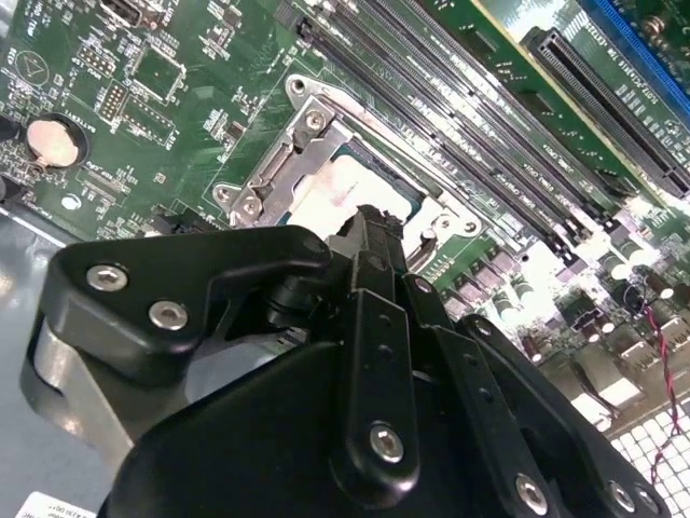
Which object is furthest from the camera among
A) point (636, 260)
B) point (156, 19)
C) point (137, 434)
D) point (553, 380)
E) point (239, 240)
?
point (553, 380)

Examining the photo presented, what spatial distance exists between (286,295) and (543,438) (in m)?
0.07

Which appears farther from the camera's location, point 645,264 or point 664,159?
point 645,264

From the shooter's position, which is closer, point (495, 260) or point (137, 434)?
point (137, 434)

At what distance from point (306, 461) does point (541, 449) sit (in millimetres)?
60

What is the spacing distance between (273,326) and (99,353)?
4.5cm

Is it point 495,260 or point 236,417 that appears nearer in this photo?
point 236,417

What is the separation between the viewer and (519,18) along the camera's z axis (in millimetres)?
150

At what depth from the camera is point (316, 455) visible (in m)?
0.06

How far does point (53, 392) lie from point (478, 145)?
0.16 m

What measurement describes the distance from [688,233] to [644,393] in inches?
3.02

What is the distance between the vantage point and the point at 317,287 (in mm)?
109

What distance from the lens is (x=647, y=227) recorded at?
188mm

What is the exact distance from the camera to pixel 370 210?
154mm

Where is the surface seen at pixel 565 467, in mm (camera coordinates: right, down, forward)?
(45, 43, 86)

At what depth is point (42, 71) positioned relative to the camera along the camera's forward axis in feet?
0.54

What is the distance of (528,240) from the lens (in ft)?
0.63

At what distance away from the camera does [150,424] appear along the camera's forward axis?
6.4 cm

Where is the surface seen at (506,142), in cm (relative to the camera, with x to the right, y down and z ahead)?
(6.5, -4.5, 17.0)

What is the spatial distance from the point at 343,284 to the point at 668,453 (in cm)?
17.4

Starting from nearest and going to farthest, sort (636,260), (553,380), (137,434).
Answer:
(137,434), (636,260), (553,380)

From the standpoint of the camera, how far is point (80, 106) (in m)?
0.17

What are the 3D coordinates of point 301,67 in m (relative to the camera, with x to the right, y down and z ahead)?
(-0.016, -0.071, 0.160)
